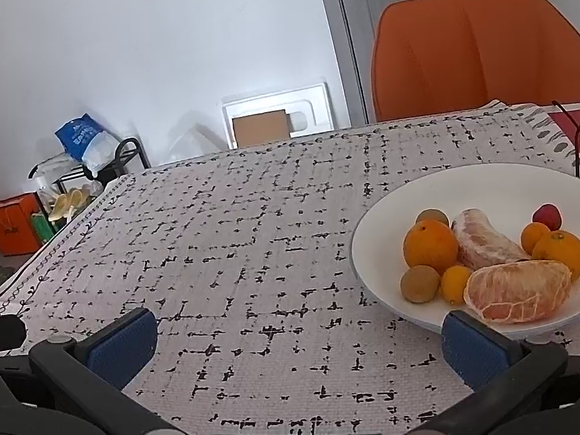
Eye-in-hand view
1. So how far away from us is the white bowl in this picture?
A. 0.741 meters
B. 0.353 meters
B.
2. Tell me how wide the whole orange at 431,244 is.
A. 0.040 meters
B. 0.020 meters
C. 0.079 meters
A.
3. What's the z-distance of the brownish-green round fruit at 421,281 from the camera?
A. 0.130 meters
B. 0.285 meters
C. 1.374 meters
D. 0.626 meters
B.
